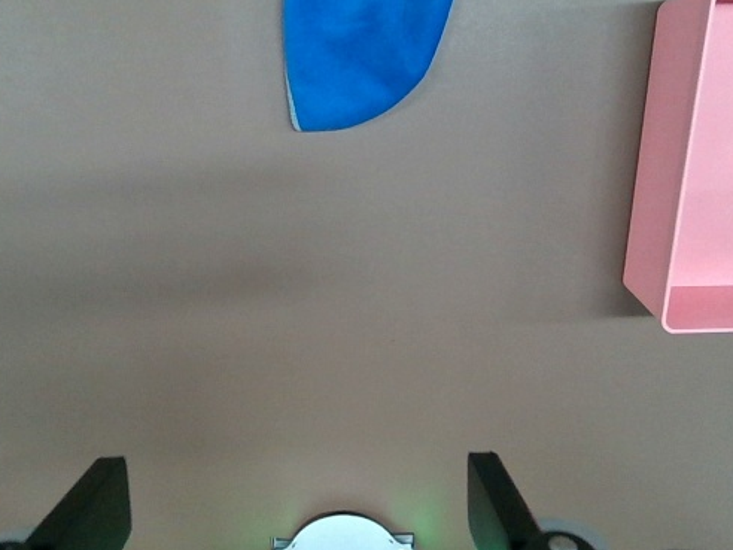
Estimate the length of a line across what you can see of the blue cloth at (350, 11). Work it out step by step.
Actual size ~ 16.0 cm
Edges: (283, 11), (449, 11)
Apparent size = 449 - 283 = 166 px
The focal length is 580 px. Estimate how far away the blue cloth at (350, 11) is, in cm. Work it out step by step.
Distance = focal length * actual size / apparent size = 580 * 16.0 / 166 = 55.9 cm
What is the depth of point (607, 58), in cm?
57.7
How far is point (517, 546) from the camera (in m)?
0.112
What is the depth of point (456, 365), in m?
0.677
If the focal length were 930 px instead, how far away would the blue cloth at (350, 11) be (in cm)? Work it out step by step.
Distance = focal length * actual size / apparent size = 930 * 16.0 / 166 = 89.6 cm
